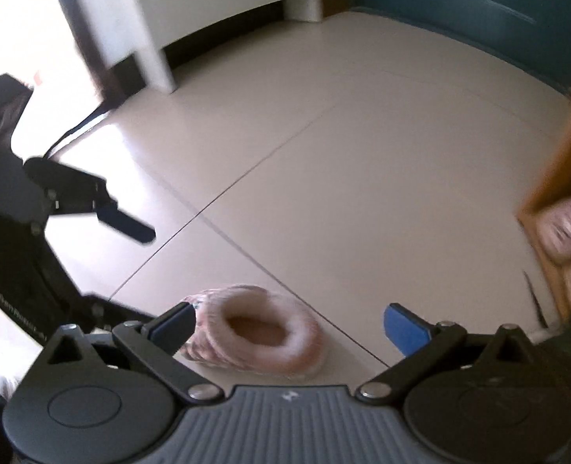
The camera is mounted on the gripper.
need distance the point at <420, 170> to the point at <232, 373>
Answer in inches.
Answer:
14
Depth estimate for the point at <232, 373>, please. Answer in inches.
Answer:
10
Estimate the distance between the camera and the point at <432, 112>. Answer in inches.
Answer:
18
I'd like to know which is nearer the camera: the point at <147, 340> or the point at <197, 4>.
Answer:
point at <147, 340>
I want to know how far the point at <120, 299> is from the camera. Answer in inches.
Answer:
13
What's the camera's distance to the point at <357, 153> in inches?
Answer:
16
